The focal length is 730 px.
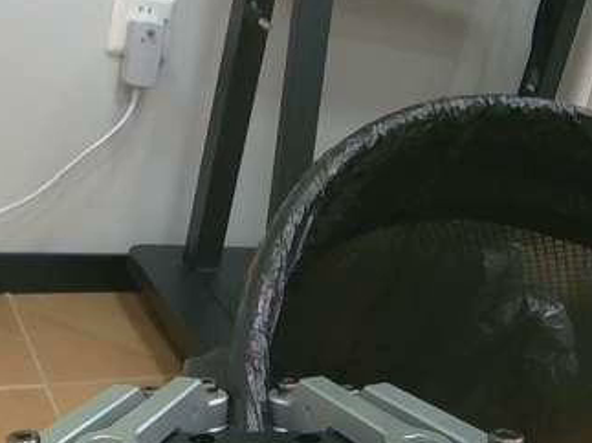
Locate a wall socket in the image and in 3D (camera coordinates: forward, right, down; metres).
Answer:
(145, 2), at (0.924, -0.198, -0.288)

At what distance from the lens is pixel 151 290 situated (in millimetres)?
912

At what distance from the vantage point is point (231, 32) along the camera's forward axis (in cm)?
89.3

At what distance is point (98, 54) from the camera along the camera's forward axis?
3.023 ft

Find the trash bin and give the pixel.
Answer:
(530, 306)

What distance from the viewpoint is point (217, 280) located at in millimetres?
960

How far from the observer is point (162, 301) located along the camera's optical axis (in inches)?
34.65

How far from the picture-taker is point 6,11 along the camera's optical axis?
842mm

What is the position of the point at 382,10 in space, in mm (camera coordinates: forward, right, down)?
(1135, 130, -328)

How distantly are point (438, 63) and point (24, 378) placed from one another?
826 millimetres

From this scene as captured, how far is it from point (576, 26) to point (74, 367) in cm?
88.2

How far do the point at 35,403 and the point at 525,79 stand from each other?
2.810ft

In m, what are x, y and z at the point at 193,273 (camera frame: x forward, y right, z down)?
(0.967, -0.140, 0.070)

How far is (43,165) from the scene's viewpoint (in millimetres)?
936

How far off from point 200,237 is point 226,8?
32.1 centimetres

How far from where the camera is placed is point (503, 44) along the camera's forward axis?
1289mm
